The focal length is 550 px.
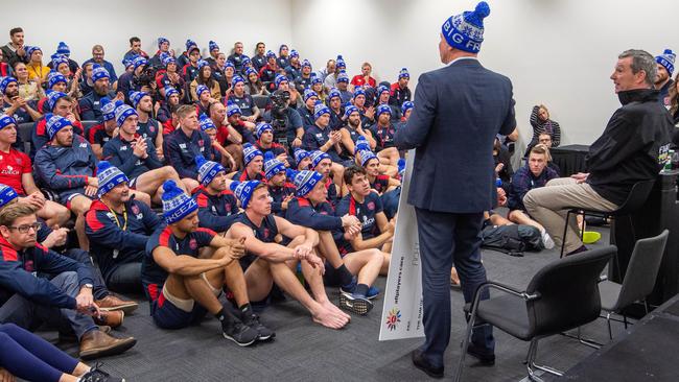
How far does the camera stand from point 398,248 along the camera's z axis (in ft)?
10.4

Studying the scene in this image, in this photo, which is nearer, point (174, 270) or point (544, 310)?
point (544, 310)

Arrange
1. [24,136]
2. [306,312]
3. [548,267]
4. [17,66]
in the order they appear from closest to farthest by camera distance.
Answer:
[548,267]
[306,312]
[24,136]
[17,66]

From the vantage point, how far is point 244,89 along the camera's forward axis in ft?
33.4

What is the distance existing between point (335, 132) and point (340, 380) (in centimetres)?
563

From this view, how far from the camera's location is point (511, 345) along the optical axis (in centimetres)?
357

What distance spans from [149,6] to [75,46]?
1.98m

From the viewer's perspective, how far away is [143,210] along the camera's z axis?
4848 mm

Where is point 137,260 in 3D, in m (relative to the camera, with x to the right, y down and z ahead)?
(-1.71, 0.59, 4.66)

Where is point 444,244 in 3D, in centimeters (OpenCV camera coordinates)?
(55, 28, 288)

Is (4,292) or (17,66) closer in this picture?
(4,292)

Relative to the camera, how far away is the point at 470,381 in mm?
3068

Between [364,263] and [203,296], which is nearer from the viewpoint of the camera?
[203,296]

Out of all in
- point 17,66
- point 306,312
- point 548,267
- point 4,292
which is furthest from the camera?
point 17,66

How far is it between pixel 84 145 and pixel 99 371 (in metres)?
3.59

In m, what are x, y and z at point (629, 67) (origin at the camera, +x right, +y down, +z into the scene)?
(1.81, -0.77, 3.44)

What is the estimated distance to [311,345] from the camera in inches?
143

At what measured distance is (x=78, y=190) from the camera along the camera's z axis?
17.7 feet

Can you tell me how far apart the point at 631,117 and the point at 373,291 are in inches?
89.5

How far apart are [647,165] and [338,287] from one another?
8.25 feet

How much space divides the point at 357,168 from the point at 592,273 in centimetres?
267

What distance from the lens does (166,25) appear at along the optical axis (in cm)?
1254

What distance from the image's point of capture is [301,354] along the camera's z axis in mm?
3512
